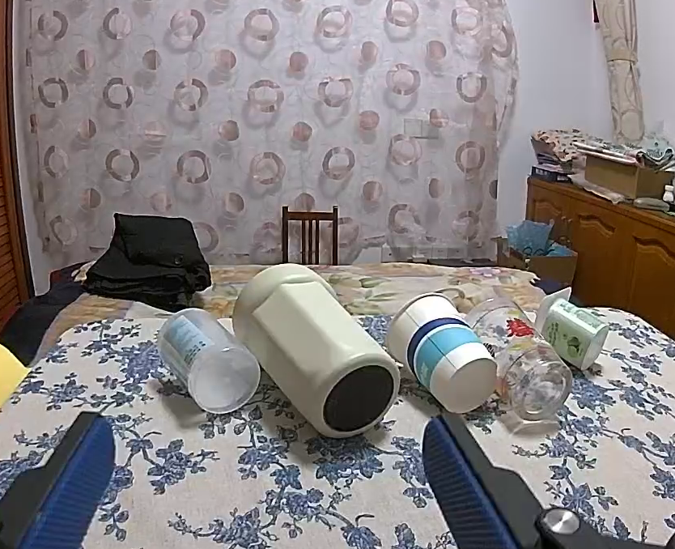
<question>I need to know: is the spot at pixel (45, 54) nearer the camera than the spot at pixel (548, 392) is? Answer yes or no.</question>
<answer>no</answer>
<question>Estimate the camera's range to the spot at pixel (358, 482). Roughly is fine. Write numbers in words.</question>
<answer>twenty-nine centimetres</answer>
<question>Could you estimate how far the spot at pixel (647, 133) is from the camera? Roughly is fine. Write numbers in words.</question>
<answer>one hundred eighty-seven centimetres</answer>
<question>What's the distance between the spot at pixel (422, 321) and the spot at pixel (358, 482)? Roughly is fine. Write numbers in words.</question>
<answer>fourteen centimetres</answer>
